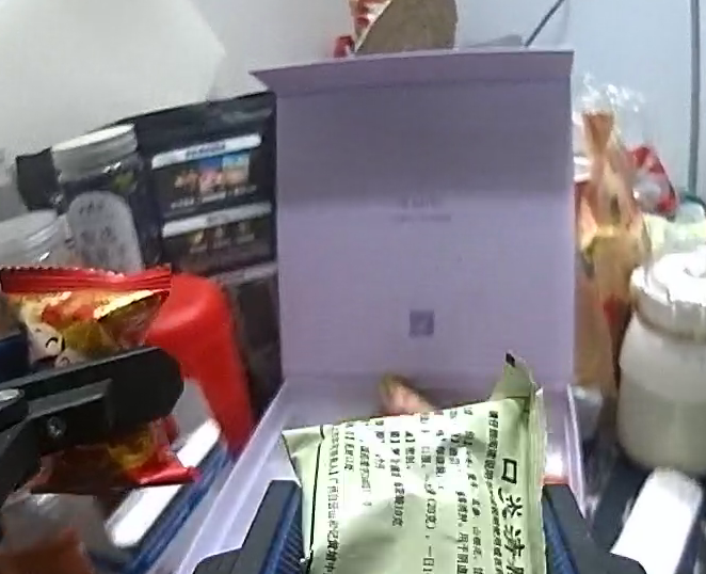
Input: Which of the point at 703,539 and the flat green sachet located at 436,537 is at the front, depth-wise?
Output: The flat green sachet located at 436,537
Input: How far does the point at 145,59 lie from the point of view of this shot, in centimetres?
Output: Around 62.0 centimetres
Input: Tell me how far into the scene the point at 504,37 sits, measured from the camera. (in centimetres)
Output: Around 102.8 centimetres
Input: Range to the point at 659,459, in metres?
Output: Around 0.412 metres
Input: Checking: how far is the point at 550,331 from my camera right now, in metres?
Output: Around 0.455 metres
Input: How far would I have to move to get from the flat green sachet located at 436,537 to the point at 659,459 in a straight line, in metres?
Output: Around 0.376 metres
